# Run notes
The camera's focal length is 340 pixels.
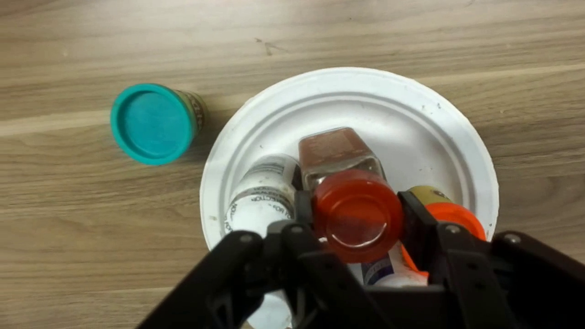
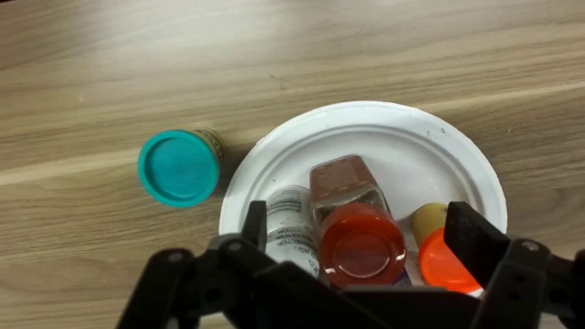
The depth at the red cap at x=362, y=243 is 163 mm.
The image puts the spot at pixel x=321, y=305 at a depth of 81 mm.
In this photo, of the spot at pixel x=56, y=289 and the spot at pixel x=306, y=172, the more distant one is the spot at pixel x=56, y=289.
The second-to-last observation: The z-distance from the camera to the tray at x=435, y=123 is 234 mm.
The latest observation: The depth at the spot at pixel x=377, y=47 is 238 mm.
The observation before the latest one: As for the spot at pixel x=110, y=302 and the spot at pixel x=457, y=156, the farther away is the spot at pixel x=110, y=302.
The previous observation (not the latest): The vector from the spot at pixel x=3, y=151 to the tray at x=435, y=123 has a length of 346 mm.
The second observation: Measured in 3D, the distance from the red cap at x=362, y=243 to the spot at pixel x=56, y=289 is 300 mm.
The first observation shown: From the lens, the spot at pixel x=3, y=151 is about 281 mm away.
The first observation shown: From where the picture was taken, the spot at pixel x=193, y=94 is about 245 mm away.
